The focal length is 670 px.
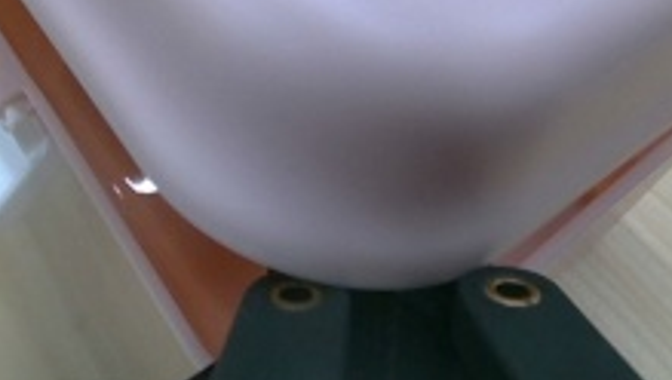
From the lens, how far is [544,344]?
66mm

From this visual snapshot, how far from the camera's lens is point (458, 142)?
73mm

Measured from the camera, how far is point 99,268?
0.25 m

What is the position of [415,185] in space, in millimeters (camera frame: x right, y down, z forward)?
(9, -1, 76)

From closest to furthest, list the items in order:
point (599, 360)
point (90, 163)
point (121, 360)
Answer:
point (599, 360), point (90, 163), point (121, 360)

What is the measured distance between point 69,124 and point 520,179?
87mm

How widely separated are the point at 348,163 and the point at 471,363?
25 millimetres

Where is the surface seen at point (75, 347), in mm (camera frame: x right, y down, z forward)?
(-95, 57, 242)

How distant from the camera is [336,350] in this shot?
6.7cm

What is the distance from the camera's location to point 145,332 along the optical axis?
0.798ft

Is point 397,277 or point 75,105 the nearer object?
point 397,277

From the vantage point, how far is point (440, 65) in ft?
0.23

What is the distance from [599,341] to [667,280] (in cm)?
20.5

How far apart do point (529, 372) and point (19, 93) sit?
12.0 cm

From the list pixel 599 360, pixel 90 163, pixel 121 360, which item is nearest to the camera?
pixel 599 360

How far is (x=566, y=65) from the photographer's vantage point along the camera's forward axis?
0.07 metres

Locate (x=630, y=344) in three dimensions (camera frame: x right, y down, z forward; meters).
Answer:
(0.101, 0.053, 0.239)

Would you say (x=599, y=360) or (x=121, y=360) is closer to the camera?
(x=599, y=360)

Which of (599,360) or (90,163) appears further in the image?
(90,163)

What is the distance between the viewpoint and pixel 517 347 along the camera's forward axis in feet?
0.21

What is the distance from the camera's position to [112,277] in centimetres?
25.2

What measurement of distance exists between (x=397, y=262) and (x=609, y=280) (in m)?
0.19
